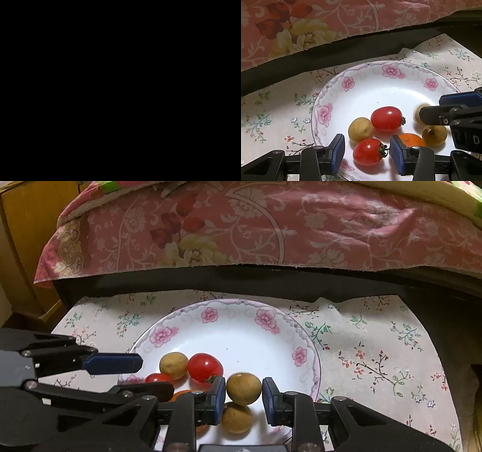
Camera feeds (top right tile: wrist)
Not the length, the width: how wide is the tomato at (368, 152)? 3.1 cm
